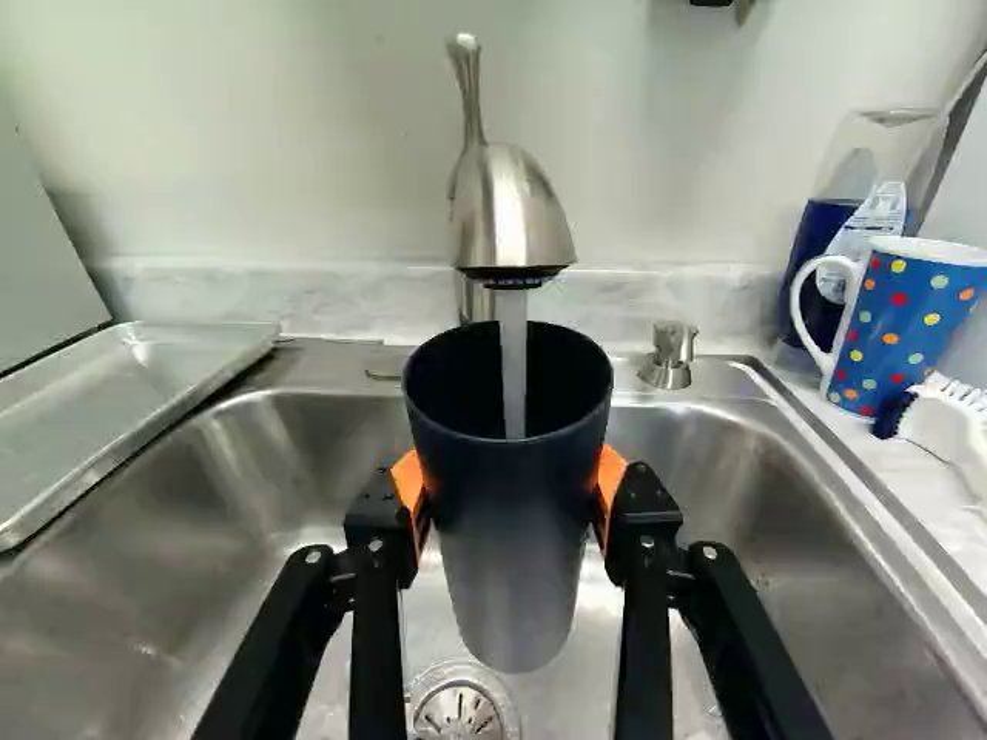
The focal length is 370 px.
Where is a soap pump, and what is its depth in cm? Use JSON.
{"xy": [671, 350], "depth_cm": 36.1}
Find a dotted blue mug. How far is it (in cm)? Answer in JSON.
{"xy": [909, 324], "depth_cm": 27.9}
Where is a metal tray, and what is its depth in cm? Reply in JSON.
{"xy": [133, 404], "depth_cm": 35.2}
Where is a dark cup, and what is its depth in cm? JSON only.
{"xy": [517, 571], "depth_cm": 13.6}
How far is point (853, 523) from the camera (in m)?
0.235
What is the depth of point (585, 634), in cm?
36.7
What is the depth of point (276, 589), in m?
0.109
